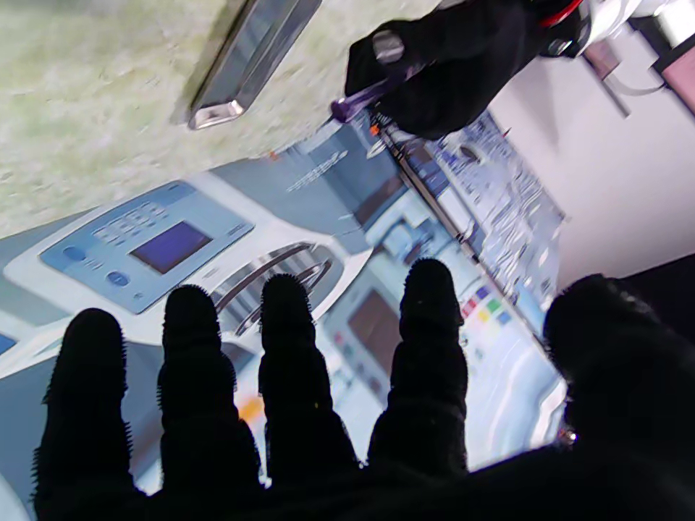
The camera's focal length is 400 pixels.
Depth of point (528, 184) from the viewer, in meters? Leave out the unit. 3.065
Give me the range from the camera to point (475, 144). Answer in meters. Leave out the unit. 2.626
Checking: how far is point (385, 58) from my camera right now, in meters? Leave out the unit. 0.186
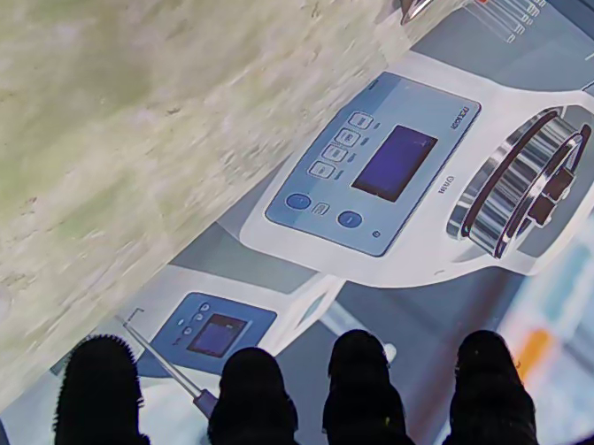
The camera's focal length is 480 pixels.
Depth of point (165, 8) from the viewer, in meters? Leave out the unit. 0.211
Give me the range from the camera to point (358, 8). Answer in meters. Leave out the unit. 0.397
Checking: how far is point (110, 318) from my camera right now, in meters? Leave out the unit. 0.562
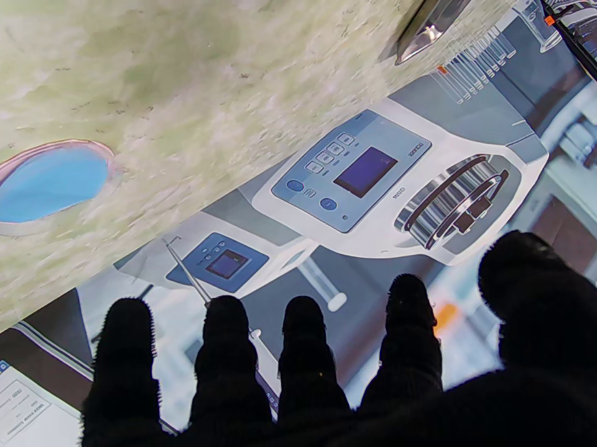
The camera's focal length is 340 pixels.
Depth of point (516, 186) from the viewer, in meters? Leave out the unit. 0.805
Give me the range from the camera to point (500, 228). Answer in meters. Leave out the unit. 0.740
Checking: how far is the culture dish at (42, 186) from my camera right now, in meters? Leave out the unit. 0.231
